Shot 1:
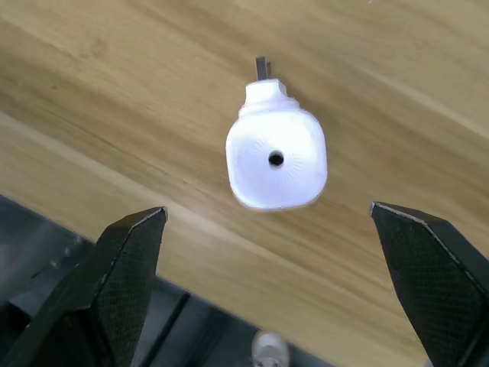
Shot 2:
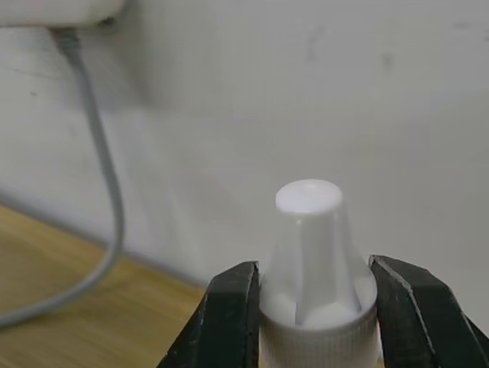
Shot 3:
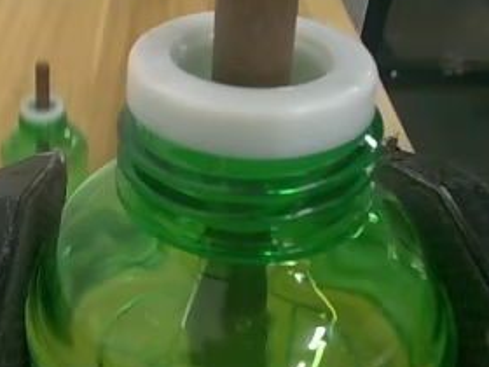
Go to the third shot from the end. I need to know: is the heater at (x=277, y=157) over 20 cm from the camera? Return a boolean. False
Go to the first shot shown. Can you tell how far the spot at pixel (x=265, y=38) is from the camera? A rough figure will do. About 18 cm
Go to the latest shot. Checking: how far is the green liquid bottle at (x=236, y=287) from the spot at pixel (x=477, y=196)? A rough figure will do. About 3 cm
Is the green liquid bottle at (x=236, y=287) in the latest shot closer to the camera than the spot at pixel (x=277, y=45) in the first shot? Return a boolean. True
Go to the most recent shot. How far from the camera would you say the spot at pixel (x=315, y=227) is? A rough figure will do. About 7 cm
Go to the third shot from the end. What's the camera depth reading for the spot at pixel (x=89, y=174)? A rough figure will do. About 19 cm
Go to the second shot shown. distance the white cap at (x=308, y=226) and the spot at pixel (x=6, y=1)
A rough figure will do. About 19 cm
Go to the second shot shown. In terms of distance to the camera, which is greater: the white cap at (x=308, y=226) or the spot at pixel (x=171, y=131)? The spot at pixel (x=171, y=131)
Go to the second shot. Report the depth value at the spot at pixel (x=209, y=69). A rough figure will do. About 22 cm
